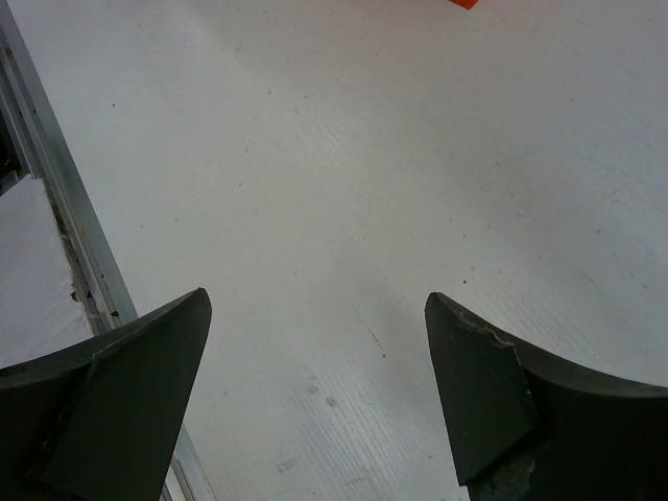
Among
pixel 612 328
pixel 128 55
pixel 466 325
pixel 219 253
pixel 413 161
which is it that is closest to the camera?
pixel 466 325

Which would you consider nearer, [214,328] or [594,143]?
[594,143]

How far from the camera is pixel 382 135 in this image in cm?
31.9

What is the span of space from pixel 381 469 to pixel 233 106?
0.318 m

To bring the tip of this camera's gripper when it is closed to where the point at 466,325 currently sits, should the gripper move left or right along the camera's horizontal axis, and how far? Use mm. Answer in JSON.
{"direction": "right", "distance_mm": 42}

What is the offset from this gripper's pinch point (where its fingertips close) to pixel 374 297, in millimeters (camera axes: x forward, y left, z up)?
(137, -34, -12)

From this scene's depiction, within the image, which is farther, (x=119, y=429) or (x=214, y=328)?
(x=214, y=328)

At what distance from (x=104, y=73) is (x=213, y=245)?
26.1cm

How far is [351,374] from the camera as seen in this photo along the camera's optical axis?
0.277 metres

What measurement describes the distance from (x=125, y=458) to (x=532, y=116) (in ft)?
1.015

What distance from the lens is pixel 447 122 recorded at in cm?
30.6

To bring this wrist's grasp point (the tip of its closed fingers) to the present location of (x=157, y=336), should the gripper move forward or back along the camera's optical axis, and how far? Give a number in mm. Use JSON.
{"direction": "back", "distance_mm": 44}

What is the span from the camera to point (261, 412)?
11.34 inches

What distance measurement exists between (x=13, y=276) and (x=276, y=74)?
321mm

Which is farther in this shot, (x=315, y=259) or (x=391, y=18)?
(x=391, y=18)

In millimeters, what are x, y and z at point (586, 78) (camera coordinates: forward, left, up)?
(285, -177, 125)

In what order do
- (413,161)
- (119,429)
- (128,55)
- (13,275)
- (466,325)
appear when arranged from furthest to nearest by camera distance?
(128,55)
(13,275)
(413,161)
(466,325)
(119,429)

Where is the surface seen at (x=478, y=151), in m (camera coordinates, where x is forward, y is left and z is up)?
(0.293, -0.104, 0.076)

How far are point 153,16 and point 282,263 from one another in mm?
334

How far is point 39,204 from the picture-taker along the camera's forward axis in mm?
411

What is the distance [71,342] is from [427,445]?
11.94 inches

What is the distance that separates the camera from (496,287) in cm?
26.5

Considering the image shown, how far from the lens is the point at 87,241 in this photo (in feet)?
1.274

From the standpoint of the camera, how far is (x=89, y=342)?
94 millimetres

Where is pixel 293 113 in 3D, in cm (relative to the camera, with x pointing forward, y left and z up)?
(35.0, 3.5, 12.3)

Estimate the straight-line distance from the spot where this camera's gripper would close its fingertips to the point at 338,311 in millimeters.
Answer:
144

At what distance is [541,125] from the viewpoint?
0.285 m
